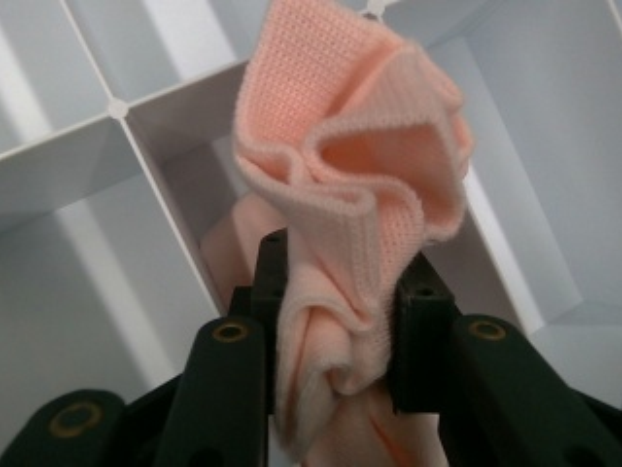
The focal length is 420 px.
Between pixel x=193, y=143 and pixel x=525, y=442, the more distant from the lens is pixel x=193, y=143.
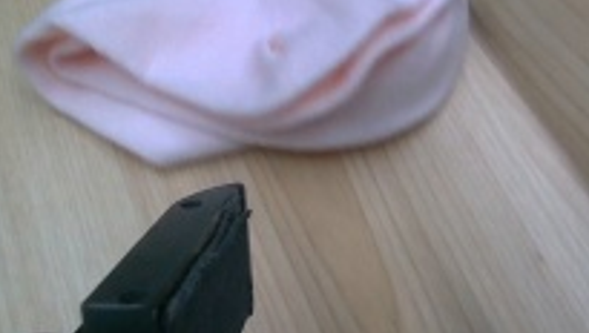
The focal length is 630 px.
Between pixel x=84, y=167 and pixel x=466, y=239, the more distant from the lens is pixel x=84, y=167.
